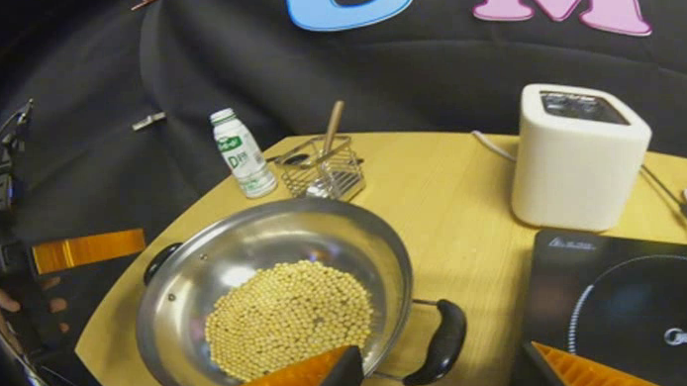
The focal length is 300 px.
- d(the matte cream toaster at column 581, row 154, the cooktop at column 665, row 318): 18.6 centimeters
- the pale wood-grain table at column 445, row 169 observed depth: 46.8 centimeters
- camera-to-matte cream toaster at column 581, row 154 distance: 20.2 centimeters
- which nearer the cooktop at column 665, row 318 vs the point at column 345, row 144: The cooktop at column 665, row 318
- the point at column 356, row 265 depth (from camera): 28.6 centimeters
- the point at column 583, row 181 distance from lens: 21.6 centimeters
- front-most of the point at column 511, row 336, the point at column 608, row 226: The point at column 511, row 336
